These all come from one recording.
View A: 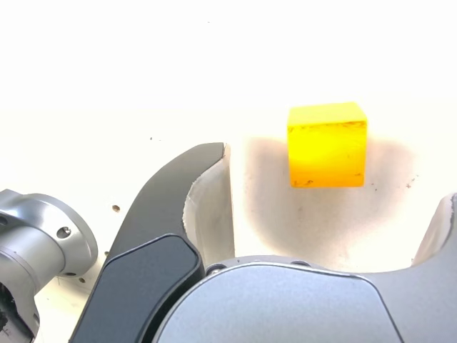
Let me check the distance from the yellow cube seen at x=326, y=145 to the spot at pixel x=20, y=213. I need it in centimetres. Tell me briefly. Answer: About 28.8 cm apart.
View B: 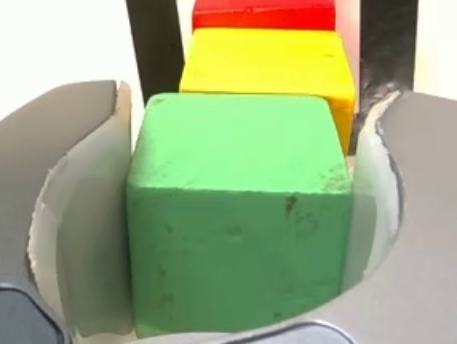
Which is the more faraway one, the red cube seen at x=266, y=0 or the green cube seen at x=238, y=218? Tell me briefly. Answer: The red cube is more distant.
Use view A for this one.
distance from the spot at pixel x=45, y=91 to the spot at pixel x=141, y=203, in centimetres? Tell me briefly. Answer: 20.4 cm or so.
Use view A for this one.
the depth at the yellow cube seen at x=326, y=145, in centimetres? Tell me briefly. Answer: The camera is 15.0 cm from the yellow cube seen at x=326, y=145.
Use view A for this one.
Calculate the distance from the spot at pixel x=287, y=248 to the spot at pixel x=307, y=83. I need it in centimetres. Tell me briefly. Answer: My estimate is 13.6 cm.
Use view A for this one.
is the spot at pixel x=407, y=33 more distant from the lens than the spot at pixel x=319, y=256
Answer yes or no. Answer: no
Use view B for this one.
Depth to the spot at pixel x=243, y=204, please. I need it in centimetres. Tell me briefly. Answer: That's 10.8 cm.
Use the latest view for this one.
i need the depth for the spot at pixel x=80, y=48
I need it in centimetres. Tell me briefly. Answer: 22.8 cm, roughly.
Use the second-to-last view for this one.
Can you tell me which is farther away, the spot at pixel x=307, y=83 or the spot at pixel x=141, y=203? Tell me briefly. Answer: The spot at pixel x=307, y=83, I'd say.
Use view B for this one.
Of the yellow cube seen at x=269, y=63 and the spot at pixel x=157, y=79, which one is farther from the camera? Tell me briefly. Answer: That would be the spot at pixel x=157, y=79.
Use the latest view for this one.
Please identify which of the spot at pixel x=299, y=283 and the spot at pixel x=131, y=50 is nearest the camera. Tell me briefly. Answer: Closer: the spot at pixel x=299, y=283
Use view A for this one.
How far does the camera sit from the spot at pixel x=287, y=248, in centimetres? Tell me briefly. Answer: Looks like 23.7 cm.
